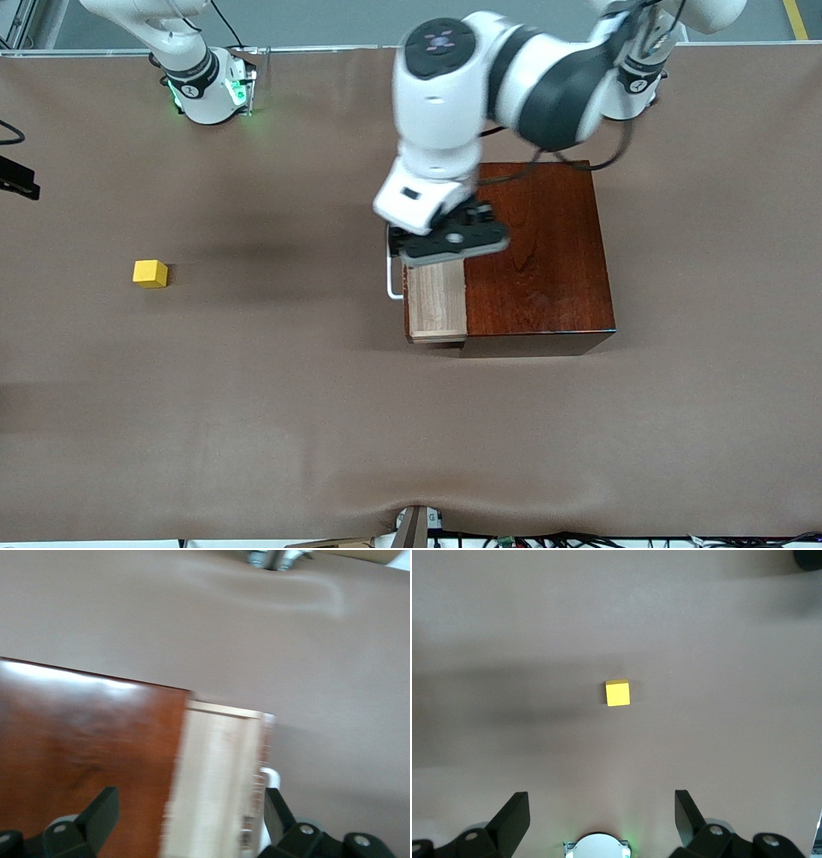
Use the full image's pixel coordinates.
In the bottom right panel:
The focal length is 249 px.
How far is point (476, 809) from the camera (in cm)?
66.7
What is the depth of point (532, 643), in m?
0.545
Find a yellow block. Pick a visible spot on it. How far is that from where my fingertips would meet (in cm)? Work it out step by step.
Where the fingertips would meet: at (602, 795), depth ≈ 16.4 cm
Yellow block: at (617, 692), depth ≈ 53.9 cm
Forward = object depth − fingertip depth = 53.9 − 16.4 = 37.5 cm
Right of the fingertips ≈ 0.8 cm
Down from the fingertips ≈ -8.8 cm
Distance = √(forward² + right² + down²) = √(37.5² + 0.8² + (-8.8)²) = 38.5 cm
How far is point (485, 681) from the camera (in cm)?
56.4
